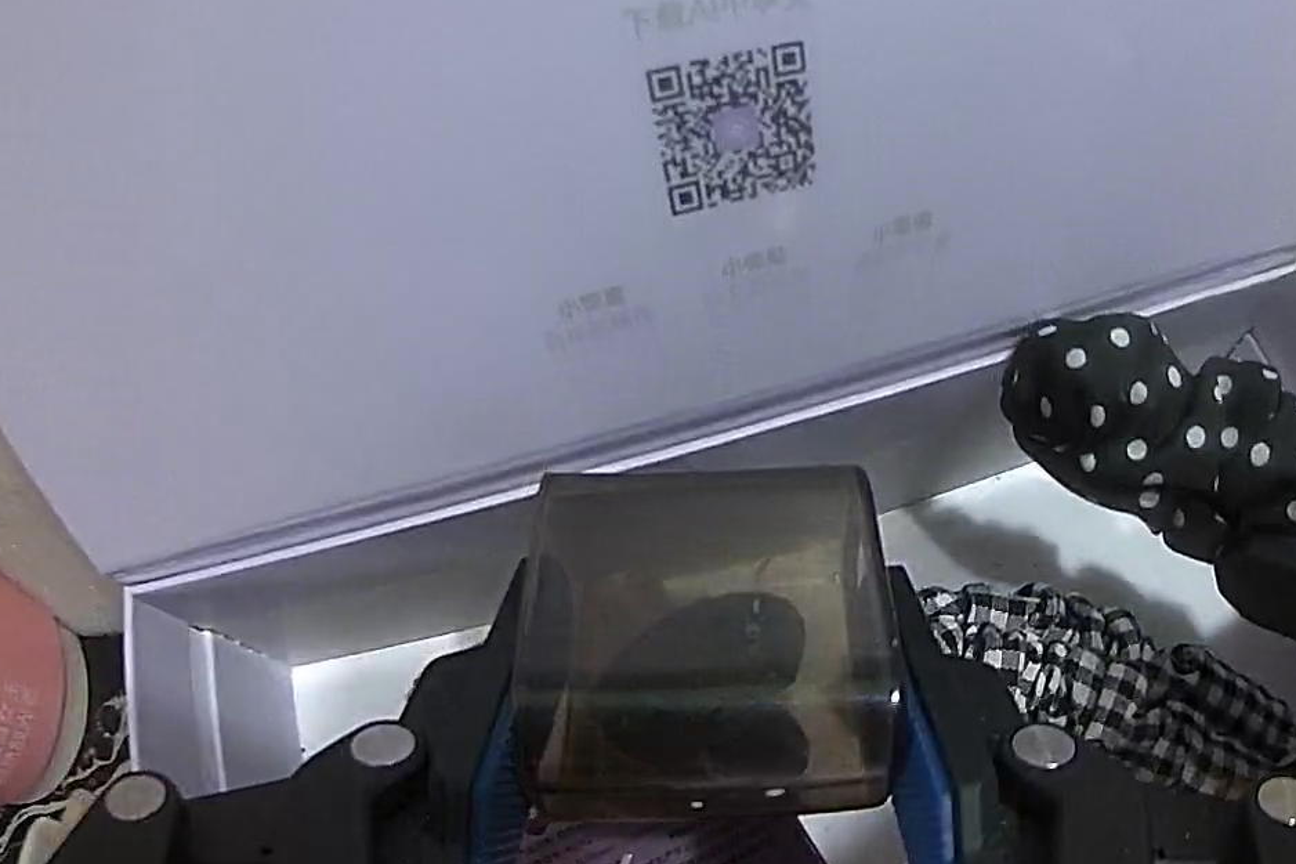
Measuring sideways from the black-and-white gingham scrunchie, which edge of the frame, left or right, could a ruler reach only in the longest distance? left
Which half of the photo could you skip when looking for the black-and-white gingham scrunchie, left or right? left
